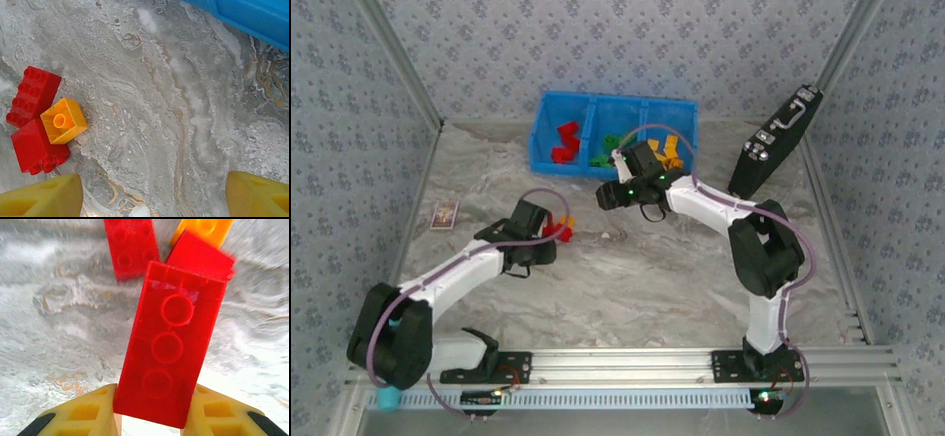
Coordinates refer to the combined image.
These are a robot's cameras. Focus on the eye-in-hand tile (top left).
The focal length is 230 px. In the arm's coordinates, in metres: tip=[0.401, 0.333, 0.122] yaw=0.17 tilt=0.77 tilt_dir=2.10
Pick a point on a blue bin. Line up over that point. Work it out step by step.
Blue bin: at (245, 6)
Spot straight below the gripper: (194, 171)
Gap right in the image ≈ 0.048 m
Gap up in the image ≈ 0.100 m
Image right, in the arm's axes = (cos(yaw), sin(yaw)) = (cos(0.17), sin(0.17)) = (0.986, 0.169)
Image up, in the arm's axes = (-sin(yaw), cos(yaw)) = (-0.169, 0.986)
Move = gap right * image right + gap up * image up = 0.048 * (0.986, 0.169) + 0.100 * (-0.169, 0.986) = (0.030, 0.107) m
New position = tip + move = (0.401, 0.333) + (0.030, 0.107) = (0.431, 0.440) m
Distance to move = sqrt(0.030^2 + 0.107^2) = 0.111 m
Lined up already (within 0.02 m)? 0.111 >= 0.02, so no
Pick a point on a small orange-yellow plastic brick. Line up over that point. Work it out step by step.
Small orange-yellow plastic brick: at (64, 121)
Spot straight below the gripper: (194, 171)
Gap right in the image ≈ -0.111 m
Gap up in the image ≈ 0.044 m
Image right, in the arm's axes = (cos(yaw), sin(yaw)) = (cos(0.17), sin(0.17)) = (0.986, 0.169)
Image up, in the arm's axes = (-sin(yaw), cos(yaw)) = (-0.169, 0.986)
Move = gap right * image right + gap up * image up = -0.111 * (0.986, 0.169) + 0.044 * (-0.169, 0.986) = (-0.117, 0.025) m
New position = tip + move = (0.401, 0.333) + (-0.117, 0.025) = (0.284, 0.358) m
Distance to move = sqrt((-0.117)^2 + 0.025^2) = 0.120 m
Lined up already (within 0.02 m)? 0.120 >= 0.02, so no
